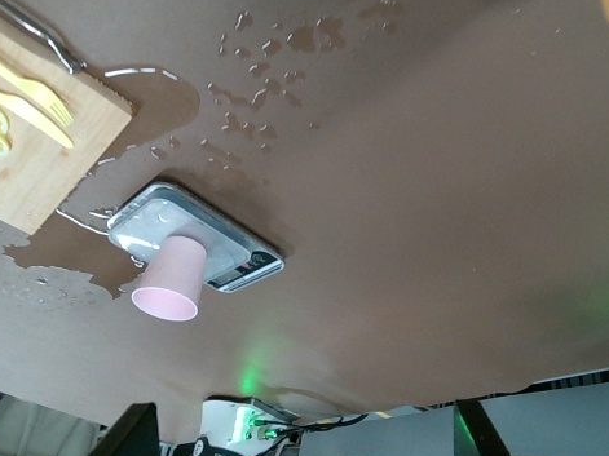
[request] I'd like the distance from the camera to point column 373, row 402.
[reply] Relative to the camera, point column 373, row 402 sits at a depth of 1125 millimetres.
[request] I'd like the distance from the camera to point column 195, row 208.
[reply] Relative to the camera, point column 195, row 208 sits at a depth of 600 millimetres.
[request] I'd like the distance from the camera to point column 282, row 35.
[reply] Relative to the camera, point column 282, row 35 sits at a depth of 429 millimetres.
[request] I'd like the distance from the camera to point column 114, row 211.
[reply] Relative to the camera, point column 114, row 211 sits at a depth of 684 millimetres.
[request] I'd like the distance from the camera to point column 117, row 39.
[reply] Relative to the camera, point column 117, row 39 sits at a depth of 464 millimetres.
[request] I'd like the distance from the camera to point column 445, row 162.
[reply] Relative to the camera, point column 445, row 162 sits at a depth of 510 millimetres.
